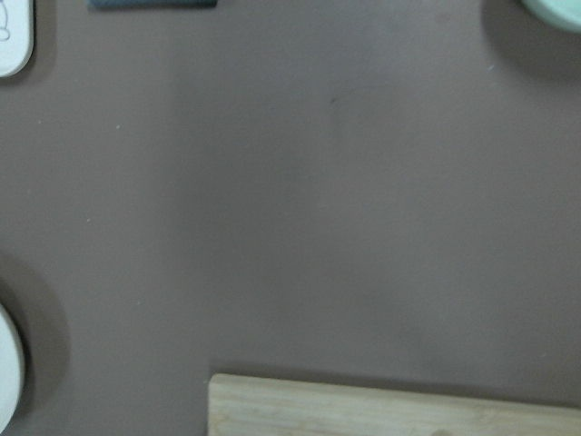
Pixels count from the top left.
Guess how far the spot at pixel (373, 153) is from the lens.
36.7 centimeters

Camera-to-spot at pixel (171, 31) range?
38.0 centimeters

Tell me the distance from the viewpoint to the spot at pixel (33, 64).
40.0 centimeters

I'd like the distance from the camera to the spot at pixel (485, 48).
34.9 centimeters

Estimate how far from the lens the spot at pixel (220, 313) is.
39.7 centimeters

